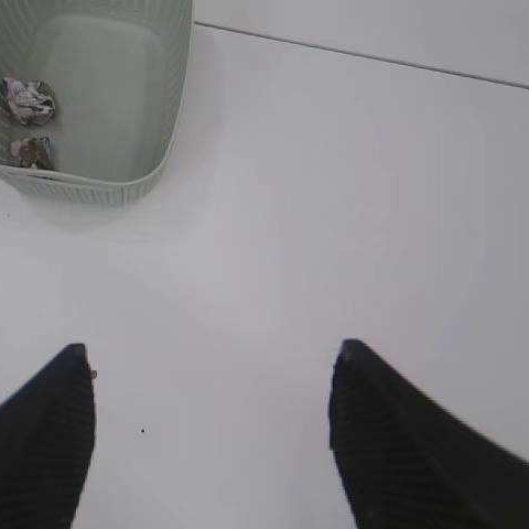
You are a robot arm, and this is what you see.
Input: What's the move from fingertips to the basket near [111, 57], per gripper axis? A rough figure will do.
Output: 0.08 meters to the left / 0.02 meters up / 0.43 meters forward
